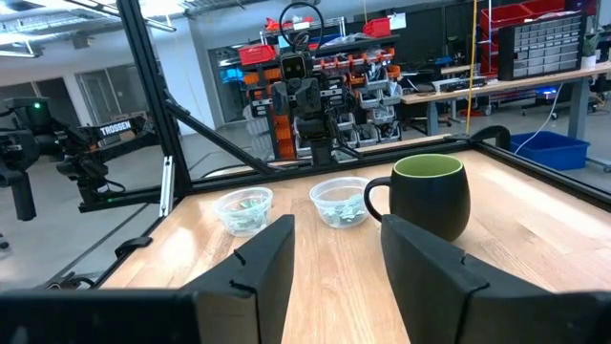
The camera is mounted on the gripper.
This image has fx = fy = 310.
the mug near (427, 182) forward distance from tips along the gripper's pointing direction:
24cm
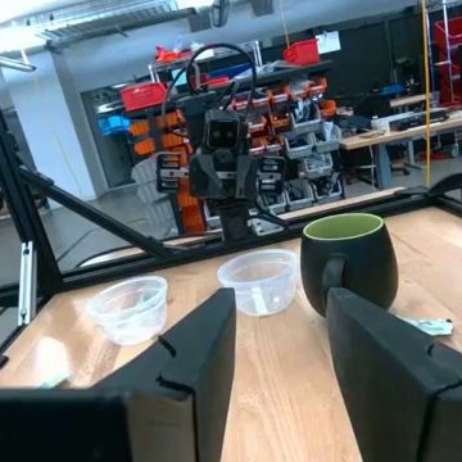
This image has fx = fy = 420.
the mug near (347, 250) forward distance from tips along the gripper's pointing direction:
25cm
